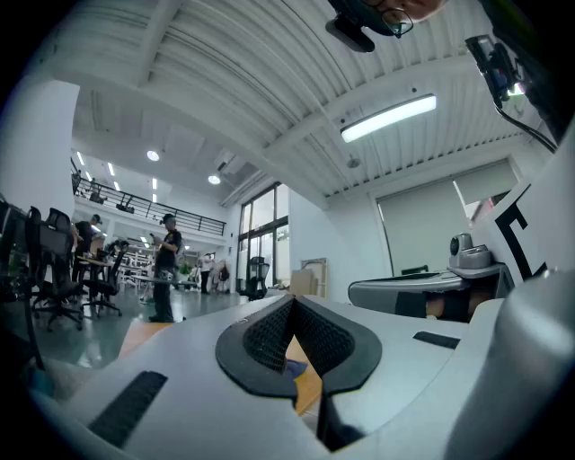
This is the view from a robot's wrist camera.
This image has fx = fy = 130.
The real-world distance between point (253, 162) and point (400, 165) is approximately 9 feet.
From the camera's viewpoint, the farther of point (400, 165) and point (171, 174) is point (171, 174).
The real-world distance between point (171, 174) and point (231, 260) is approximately 16 feet.
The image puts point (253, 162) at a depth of 6 feet.
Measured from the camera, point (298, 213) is 13 feet away.
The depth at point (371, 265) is 8 feet.
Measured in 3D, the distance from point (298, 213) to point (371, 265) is 8 feet.
